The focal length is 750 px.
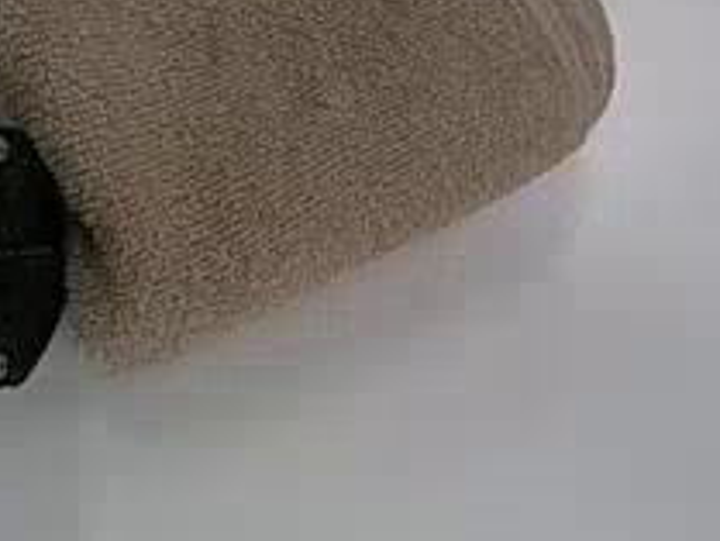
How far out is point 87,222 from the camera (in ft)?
0.578

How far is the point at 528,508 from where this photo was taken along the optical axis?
9.51 inches

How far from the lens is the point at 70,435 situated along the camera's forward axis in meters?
0.196

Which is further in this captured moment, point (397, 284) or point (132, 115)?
point (397, 284)

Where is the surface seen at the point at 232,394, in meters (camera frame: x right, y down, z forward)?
(-0.037, 0.035, 0.214)

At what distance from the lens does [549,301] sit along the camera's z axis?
0.840 ft

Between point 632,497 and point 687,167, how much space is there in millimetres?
123

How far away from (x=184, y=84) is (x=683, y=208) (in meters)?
0.192

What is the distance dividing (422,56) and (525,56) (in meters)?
0.034

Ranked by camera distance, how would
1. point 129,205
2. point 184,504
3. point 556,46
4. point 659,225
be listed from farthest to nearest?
point 659,225
point 556,46
point 184,504
point 129,205

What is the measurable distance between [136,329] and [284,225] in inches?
1.77

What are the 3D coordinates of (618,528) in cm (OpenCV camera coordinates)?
(8.5, 8.5, 25.2)

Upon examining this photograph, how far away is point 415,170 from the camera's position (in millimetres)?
209

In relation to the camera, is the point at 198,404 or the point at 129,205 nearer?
the point at 129,205

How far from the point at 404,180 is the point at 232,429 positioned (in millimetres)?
85

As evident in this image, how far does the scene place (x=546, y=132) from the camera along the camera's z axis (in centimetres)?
23.0

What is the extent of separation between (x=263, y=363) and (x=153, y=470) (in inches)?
1.67

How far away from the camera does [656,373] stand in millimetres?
267

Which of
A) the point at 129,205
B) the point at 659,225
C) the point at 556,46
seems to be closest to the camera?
the point at 129,205

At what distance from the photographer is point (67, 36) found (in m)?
0.178

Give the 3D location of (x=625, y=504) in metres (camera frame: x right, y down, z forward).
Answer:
(0.088, 0.078, 0.254)

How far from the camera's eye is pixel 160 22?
0.189 m

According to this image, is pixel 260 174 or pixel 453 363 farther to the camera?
pixel 453 363
